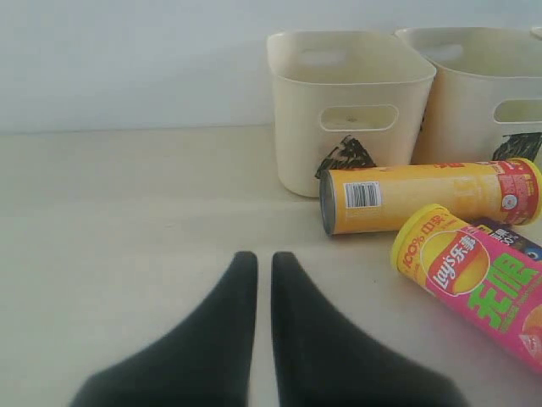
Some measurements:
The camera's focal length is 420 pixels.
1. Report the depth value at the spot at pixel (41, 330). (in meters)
0.344
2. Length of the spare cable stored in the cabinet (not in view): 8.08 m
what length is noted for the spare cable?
The spare cable is noted as 8.08 m long.
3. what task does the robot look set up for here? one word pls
Sorting
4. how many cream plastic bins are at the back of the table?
Two bins
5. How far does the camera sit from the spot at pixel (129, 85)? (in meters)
0.649
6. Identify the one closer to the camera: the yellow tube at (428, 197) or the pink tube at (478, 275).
pink tube
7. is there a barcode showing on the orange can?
Yes, there is
